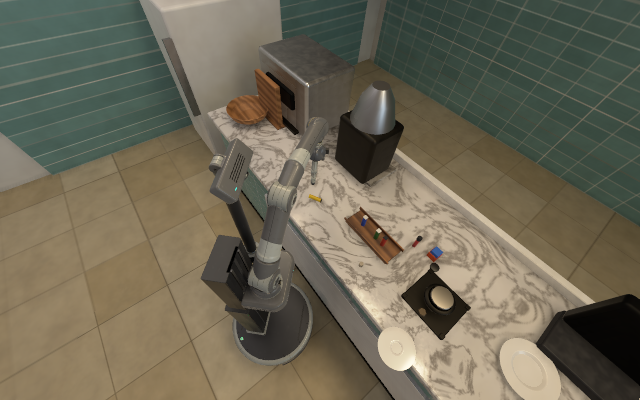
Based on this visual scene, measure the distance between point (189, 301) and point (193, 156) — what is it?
5.854 ft

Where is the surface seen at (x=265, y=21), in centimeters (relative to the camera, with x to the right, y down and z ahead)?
(-50.0, -163.8, 234.6)

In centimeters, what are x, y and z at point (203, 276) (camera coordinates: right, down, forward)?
(-44.5, 29.2, 97.6)

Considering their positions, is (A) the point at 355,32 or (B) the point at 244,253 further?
(A) the point at 355,32

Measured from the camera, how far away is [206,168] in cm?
308.4

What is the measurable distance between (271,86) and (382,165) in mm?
978

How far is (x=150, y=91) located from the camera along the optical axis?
2948 mm

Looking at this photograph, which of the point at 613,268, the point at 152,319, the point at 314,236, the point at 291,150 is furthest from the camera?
the point at 613,268

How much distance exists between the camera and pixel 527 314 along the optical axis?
1.325 metres

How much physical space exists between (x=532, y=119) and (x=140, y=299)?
4.707 meters

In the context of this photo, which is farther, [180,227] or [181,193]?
[181,193]

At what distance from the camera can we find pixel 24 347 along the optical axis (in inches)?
76.98

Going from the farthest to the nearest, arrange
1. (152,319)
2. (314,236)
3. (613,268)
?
1. (613,268)
2. (152,319)
3. (314,236)

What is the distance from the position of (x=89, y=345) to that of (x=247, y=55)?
2.782m

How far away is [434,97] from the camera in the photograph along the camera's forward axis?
4113 millimetres

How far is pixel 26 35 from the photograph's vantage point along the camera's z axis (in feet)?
6.949

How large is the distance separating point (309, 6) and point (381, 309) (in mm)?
3828

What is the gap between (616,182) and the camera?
9.378 feet

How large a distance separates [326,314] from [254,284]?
1.309 m

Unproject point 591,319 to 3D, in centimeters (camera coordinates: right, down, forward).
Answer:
(120.3, 53.0, 113.3)

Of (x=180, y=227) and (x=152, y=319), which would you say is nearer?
(x=152, y=319)

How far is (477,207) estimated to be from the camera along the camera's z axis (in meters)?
2.935

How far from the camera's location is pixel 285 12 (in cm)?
328.7
